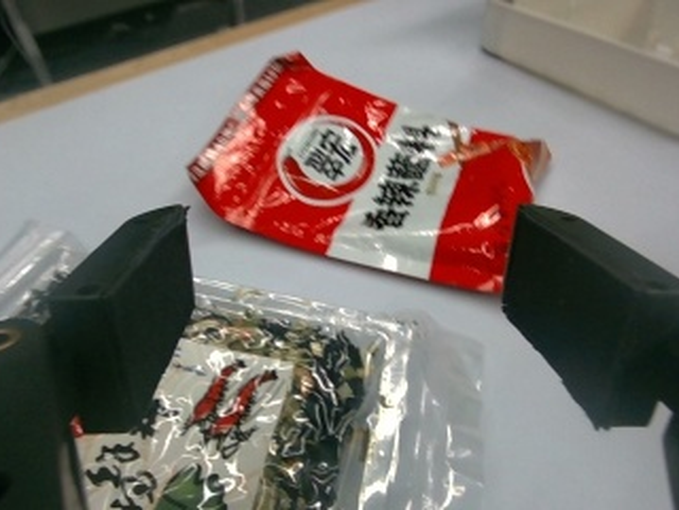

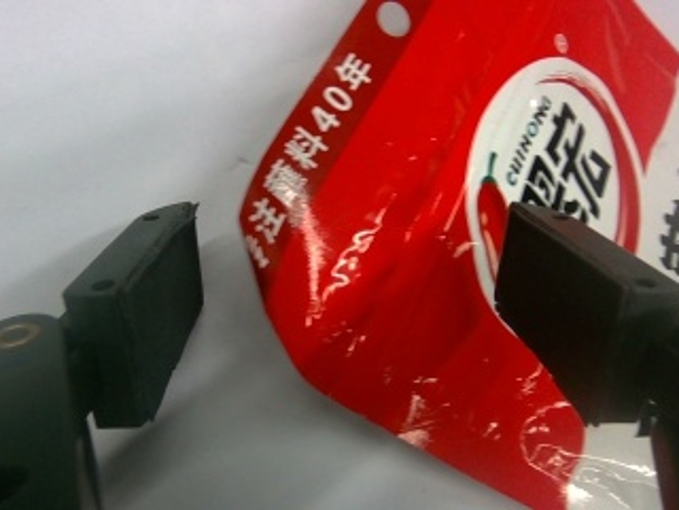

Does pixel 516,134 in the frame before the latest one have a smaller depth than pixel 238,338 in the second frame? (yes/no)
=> No.
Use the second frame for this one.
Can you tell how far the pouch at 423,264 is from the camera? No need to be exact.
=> 102 mm.
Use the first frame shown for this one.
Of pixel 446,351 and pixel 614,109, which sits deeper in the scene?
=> Pixel 614,109.
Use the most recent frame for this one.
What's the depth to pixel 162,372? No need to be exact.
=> 75 mm.
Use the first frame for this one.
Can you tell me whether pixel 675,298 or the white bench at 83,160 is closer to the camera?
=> Pixel 675,298.
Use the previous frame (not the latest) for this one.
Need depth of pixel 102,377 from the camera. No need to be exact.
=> 73 mm.
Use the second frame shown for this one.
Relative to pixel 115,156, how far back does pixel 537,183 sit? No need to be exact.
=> 20 mm.
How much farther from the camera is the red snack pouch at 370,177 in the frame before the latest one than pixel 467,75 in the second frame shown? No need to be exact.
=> 193 mm.
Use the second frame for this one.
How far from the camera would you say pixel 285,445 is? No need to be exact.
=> 96 mm.
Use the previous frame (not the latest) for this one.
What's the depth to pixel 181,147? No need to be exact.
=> 334 mm.
